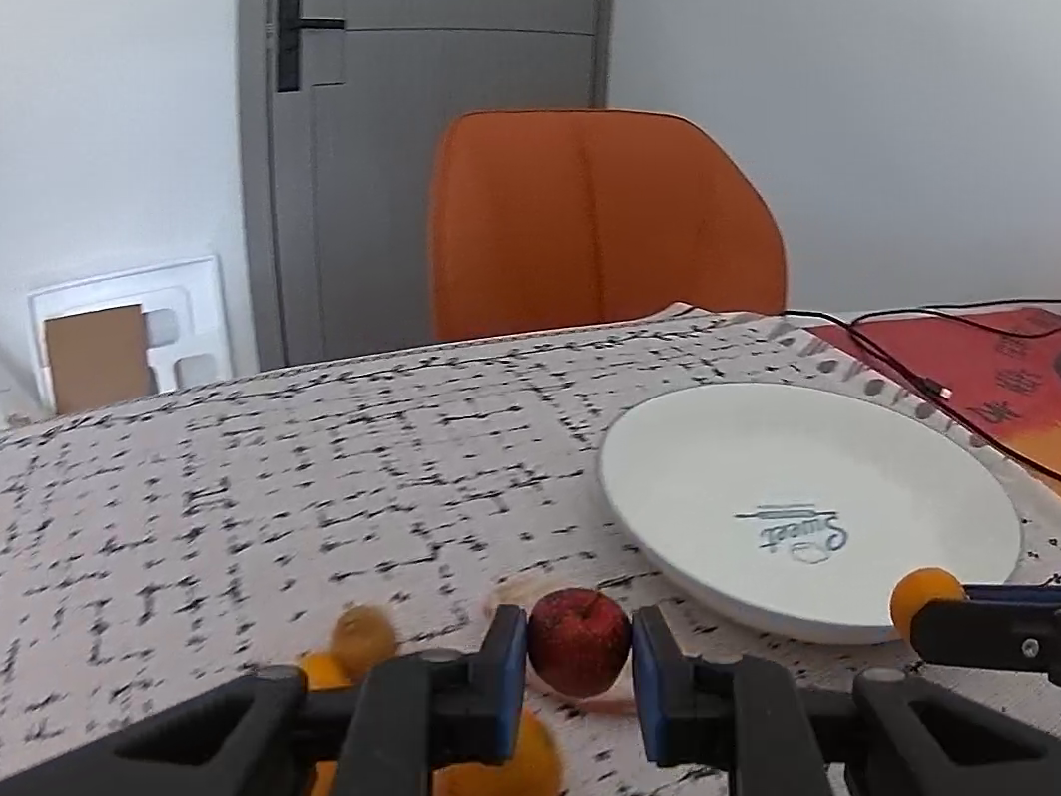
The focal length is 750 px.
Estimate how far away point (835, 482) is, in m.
0.388
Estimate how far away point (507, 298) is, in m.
0.759
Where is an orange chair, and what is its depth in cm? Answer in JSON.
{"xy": [602, 222], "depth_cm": 87.0}
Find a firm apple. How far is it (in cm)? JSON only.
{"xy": [579, 641], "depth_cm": 13.5}
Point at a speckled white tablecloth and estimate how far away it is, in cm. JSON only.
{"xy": [193, 501], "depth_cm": 34.7}
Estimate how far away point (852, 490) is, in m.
0.382
